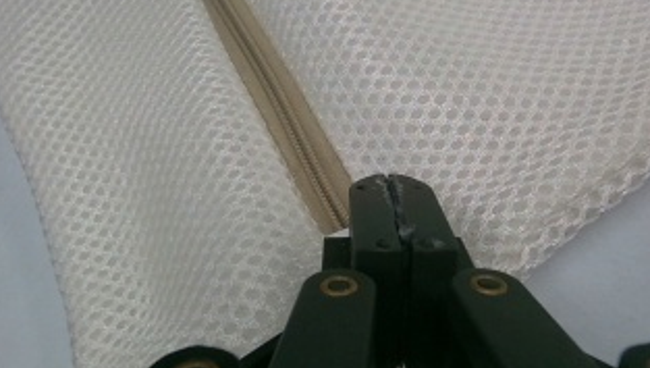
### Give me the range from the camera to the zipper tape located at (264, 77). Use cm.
13.8cm

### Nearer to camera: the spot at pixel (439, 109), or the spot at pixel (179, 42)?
the spot at pixel (439, 109)

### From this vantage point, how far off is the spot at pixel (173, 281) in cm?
10.3cm

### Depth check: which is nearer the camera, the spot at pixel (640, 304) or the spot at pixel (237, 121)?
the spot at pixel (640, 304)

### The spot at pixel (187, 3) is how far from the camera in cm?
17.4cm

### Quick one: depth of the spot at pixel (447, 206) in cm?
9.5cm

